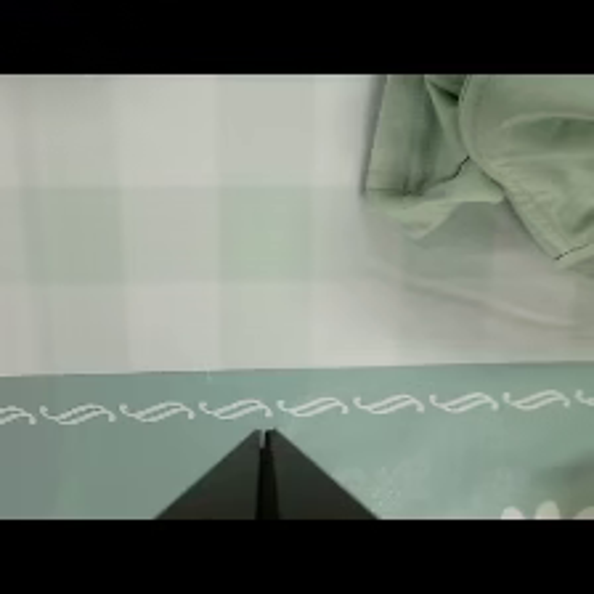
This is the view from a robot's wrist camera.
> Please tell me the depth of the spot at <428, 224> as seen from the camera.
Its depth is about 26.8 cm.
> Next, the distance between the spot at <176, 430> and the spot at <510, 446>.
Just about 16.4 cm.
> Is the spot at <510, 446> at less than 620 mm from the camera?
yes
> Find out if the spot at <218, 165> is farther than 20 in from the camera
no
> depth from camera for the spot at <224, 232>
Looks like 26.4 cm.
